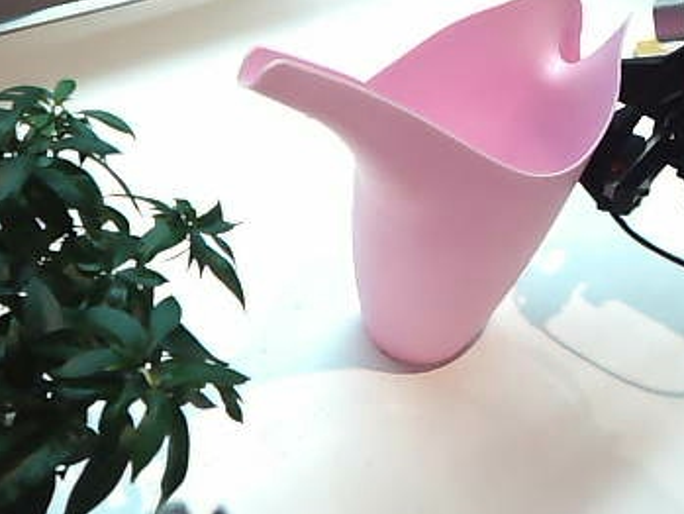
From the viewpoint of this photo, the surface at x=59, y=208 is 25.5 cm away.
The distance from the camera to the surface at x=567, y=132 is 52.6 cm.
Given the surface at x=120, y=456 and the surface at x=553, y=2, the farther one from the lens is the surface at x=553, y=2.
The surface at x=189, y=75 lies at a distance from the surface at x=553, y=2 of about 35.7 cm.
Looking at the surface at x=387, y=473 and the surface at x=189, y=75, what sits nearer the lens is the surface at x=387, y=473.
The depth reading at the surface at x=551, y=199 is 47.0 cm.
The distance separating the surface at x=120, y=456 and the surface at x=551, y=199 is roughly 30.8 cm.
